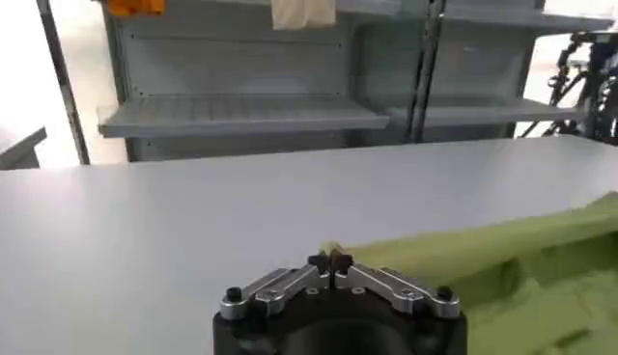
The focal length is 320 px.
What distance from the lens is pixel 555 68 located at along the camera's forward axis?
1.828m

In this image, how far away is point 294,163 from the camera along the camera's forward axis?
51.8cm

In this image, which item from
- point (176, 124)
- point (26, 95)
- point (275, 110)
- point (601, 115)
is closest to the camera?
point (176, 124)

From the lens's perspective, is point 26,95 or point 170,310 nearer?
point 170,310

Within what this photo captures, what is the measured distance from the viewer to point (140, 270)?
0.279m

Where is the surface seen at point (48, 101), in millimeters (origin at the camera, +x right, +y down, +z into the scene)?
(-1069, -315, 1308)

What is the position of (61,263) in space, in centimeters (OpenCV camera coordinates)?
(-21.8, 7.6, 28.0)

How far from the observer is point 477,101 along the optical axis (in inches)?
57.71

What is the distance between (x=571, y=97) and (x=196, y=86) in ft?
6.481

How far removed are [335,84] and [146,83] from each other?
29.93 inches

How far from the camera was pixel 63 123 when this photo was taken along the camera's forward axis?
1342 mm

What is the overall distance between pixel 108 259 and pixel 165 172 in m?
0.196

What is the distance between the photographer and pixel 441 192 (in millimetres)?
451

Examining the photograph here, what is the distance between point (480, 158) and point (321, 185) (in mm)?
333

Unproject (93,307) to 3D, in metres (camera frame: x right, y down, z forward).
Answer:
(-0.162, 0.098, 0.240)

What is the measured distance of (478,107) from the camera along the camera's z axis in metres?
1.356

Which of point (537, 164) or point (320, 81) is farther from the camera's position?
point (320, 81)

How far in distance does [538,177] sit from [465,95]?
1.232m

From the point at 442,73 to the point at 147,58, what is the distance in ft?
4.335

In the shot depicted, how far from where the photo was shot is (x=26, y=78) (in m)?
1.265

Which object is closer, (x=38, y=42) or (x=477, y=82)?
(x=38, y=42)

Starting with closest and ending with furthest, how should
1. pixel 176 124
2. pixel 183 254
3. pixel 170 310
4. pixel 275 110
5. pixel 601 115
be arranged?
pixel 170 310 → pixel 183 254 → pixel 176 124 → pixel 275 110 → pixel 601 115

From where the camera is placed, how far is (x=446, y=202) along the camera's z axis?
1.404 feet
